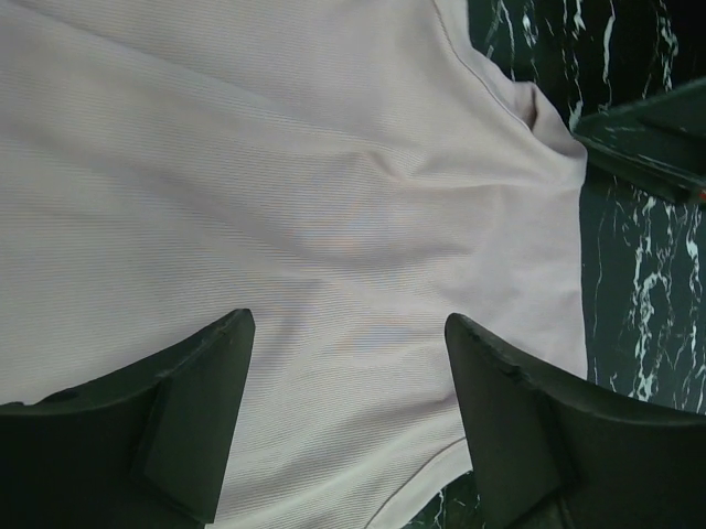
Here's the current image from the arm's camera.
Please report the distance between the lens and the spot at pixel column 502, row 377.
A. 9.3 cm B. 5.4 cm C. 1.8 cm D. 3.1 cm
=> A.
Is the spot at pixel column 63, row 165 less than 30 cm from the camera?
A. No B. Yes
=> B.
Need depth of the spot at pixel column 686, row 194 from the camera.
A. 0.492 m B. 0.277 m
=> B.
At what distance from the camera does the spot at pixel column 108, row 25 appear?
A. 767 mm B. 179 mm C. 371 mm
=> B.
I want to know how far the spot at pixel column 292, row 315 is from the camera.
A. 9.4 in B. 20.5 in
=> A.
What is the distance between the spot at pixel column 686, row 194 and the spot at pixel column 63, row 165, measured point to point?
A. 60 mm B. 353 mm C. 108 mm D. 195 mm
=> B.
